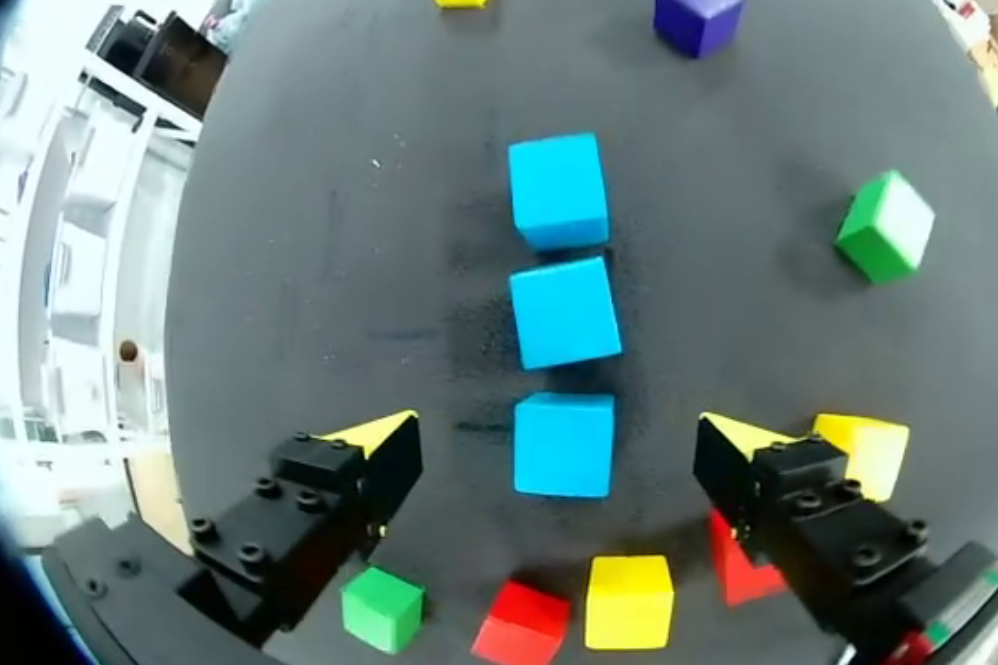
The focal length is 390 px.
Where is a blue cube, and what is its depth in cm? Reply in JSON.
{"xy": [557, 173], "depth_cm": 12.4}
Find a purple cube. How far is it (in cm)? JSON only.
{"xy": [698, 8], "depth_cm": 12.8}
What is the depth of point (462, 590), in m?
0.130
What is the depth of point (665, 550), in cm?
12.4
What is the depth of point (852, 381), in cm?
12.3
